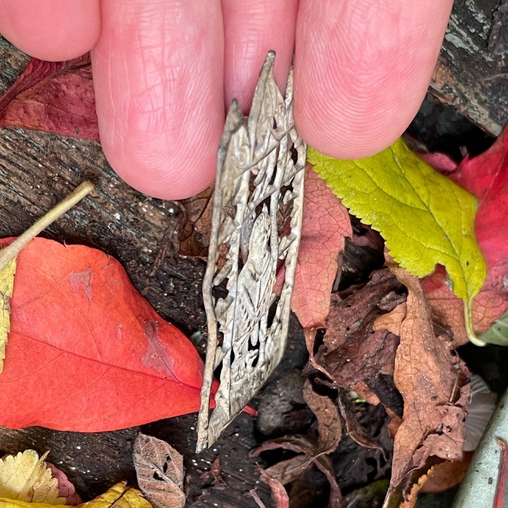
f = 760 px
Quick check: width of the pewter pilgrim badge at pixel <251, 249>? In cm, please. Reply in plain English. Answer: To fit around the pewter pilgrim badge at pixel <251, 249>, the fingers should spread 1.1 cm.
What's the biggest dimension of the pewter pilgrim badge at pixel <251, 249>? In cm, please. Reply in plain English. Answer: End to end, the pewter pilgrim badge at pixel <251, 249> spans about 5.2 cm.
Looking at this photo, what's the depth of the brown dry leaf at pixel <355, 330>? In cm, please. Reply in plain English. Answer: Looking through the camera, the brown dry leaf at pixel <355, 330> is about 11.0 cm away.
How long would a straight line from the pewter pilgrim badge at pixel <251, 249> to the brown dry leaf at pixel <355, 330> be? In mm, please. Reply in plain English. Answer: As the crow flies, the pewter pilgrim badge at pixel <251, 249> to the brown dry leaf at pixel <355, 330> is 22 mm.
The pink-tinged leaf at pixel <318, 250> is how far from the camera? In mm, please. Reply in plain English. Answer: The pink-tinged leaf at pixel <318, 250> lies at roughly 107 mm from the camera.
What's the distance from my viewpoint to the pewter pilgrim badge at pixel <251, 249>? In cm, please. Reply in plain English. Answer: The depth of the pewter pilgrim badge at pixel <251, 249> is 9.8 cm.
